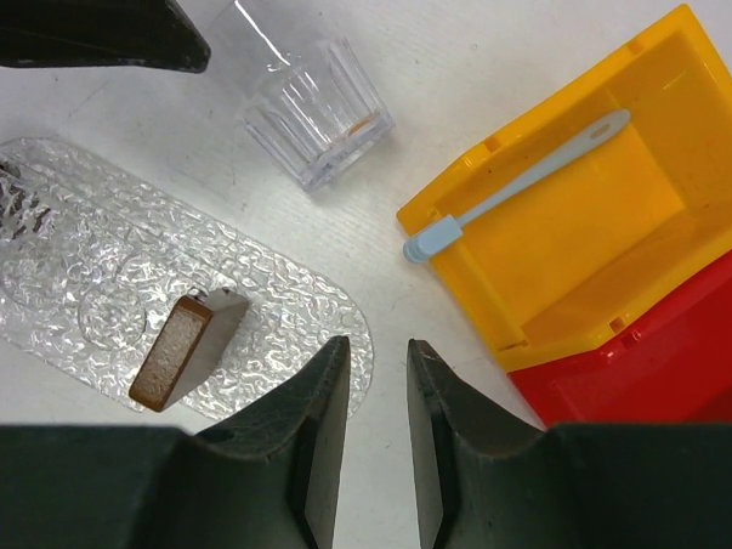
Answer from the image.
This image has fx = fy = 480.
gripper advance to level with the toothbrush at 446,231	0.106 m
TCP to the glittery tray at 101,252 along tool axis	0.138 m
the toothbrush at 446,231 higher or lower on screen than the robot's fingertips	Higher
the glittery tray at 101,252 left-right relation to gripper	Left
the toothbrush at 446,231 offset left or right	Right by 0.035 m
